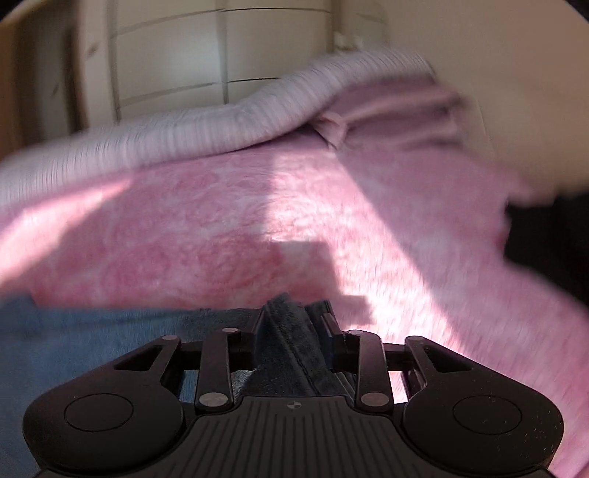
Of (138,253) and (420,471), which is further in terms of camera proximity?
(138,253)

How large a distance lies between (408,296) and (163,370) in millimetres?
216

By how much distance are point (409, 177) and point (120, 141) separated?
2.320 feet

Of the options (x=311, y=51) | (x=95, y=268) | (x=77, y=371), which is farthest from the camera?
(x=311, y=51)

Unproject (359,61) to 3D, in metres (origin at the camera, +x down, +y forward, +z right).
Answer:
(-0.542, 0.618, 0.186)

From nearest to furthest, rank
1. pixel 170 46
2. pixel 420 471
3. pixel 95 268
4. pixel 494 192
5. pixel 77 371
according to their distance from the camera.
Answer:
pixel 420 471, pixel 77 371, pixel 95 268, pixel 494 192, pixel 170 46

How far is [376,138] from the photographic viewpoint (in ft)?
2.155

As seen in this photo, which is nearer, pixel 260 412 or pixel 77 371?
pixel 260 412

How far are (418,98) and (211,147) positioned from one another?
0.576 meters

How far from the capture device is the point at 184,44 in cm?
142.7

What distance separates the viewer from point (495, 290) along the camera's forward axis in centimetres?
21.8

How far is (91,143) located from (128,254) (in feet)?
1.778

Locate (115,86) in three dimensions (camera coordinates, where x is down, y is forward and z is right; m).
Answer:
(-1.245, 1.436, -1.316)

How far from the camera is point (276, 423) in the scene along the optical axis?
0.050 metres

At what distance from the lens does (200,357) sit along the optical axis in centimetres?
8.4

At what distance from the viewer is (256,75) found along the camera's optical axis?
5.576 feet

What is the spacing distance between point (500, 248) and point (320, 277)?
0.792 ft

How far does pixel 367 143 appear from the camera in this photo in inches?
25.84

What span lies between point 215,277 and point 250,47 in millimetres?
2020

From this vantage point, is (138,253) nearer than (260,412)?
No

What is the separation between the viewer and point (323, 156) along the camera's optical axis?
1.996ft

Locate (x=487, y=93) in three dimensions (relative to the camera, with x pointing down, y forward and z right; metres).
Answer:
(-0.475, 0.555, 0.575)

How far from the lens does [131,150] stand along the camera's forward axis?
585 mm
